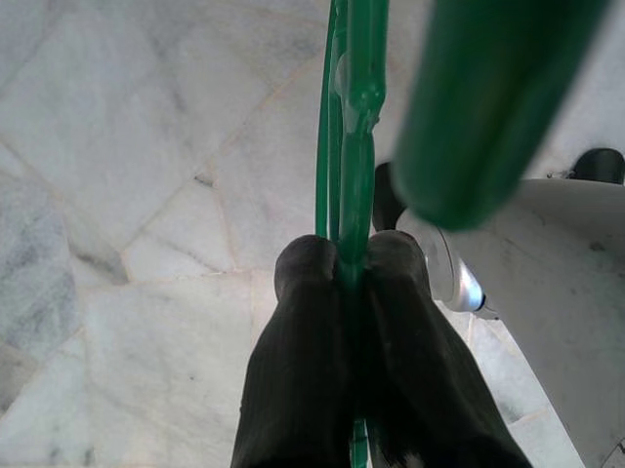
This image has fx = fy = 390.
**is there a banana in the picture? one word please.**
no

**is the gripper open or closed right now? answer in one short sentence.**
the gripper looks closed, with its two dark fingers pressed together around a green strip.

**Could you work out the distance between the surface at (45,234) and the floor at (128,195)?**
Approx. 177 mm

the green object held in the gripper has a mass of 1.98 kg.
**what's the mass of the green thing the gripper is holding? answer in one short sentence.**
its mass is 1.98 kg.

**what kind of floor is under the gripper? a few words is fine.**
pale marble-like stone tiles

